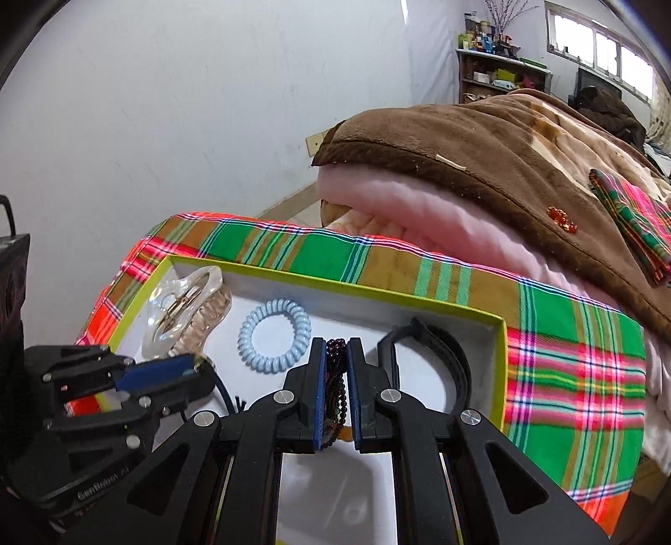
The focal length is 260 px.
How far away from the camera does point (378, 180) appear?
0.995ft

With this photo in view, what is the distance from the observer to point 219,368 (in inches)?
6.46

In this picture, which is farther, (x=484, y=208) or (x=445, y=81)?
(x=445, y=81)

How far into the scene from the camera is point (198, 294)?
0.543 feet

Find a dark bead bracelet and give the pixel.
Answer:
(336, 348)

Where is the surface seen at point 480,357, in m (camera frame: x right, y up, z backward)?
(0.085, -0.044, -0.127)

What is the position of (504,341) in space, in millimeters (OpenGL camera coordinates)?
(90, -32, -112)

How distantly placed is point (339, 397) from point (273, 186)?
996 mm

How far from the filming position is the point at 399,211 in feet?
0.966

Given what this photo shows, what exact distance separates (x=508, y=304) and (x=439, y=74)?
1.835 metres

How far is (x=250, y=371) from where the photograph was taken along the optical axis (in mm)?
160

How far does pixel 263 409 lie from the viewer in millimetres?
72

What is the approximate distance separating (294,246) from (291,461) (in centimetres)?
16.9

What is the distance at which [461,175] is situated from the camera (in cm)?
24.9

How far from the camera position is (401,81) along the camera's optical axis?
106.1 centimetres

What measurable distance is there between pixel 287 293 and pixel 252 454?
13.0 cm

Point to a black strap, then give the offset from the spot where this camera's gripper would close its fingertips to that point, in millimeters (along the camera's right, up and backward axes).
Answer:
[440,356], offset (61, -7, -8)

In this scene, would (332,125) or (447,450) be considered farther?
(332,125)
